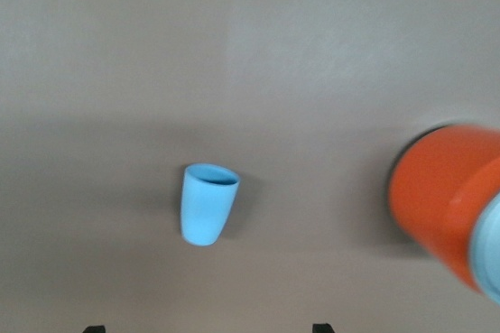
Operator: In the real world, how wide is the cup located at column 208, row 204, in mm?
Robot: My estimate is 75 millimeters.
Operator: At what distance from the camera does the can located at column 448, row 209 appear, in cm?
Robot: 37 centimeters from the camera.
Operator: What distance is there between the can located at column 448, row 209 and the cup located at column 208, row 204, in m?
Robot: Close to 0.29 meters.
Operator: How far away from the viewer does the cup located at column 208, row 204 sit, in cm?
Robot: About 49 centimeters.
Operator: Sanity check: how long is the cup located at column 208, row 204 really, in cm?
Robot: Probably 13 centimeters.
